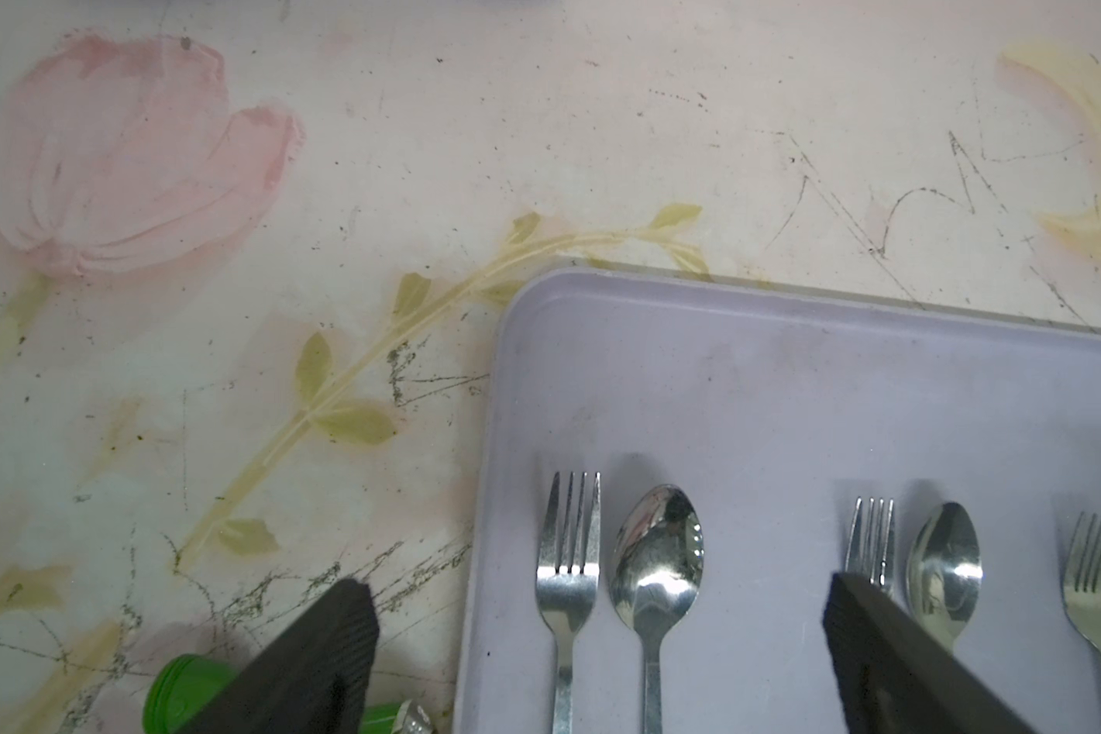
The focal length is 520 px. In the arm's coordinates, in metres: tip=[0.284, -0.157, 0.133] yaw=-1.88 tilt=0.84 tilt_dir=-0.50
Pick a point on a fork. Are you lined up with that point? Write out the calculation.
Fork: pixel (571, 530)
Going straight down, the gripper lands at: (543, 561)
Error right in the picture ≈ 0.011 m
Error up in the picture ≈ 0.010 m
Picture right, in the arm's axes = (cos(yaw), sin(yaw)) = (cos(-1.88), sin(-1.88)) = (-0.304, -0.953)
Picture up, in the arm's axes = (-sin(yaw), cos(yaw)) = (0.953, -0.304)
Move = error right × picture right + error up × picture up = 0.011 × (-0.304, -0.953) + 0.010 × (0.953, -0.304) = (0.006, -0.014) m
New position = tip + move = (0.284, -0.157) + (0.006, -0.014) = (0.290, -0.171) m
Distance to move = √(0.006² + (-0.014)²) = 0.015 m
Lined up (within 0.02 m)? 0.015 < 0.02, so yes
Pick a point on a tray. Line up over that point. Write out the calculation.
Tray: pixel (788, 404)
Going straight down, the gripper lands at: (543, 561)
Error right in the picture ≈ 0.111 m
Error up in the picture ≈ 0.060 m
Picture right, in the arm's axes = (cos(yaw), sin(yaw)) = (cos(-1.88), sin(-1.88)) = (-0.304, -0.953)
Picture up, in the arm's axes = (-sin(yaw), cos(yaw)) = (0.953, -0.304)
Move = error right × picture right + error up × picture up = 0.111 × (-0.304, -0.953) + 0.060 × (0.953, -0.304) = (0.023, -0.124) m
New position = tip + move = (0.284, -0.157) + (0.023, -0.124) = (0.307, -0.281) m
Distance to move = √(0.023² + (-0.124)²) = 0.126 m
Lined up to begin with (within 0.02 m)? 0.126 ≥ 0.02, so no
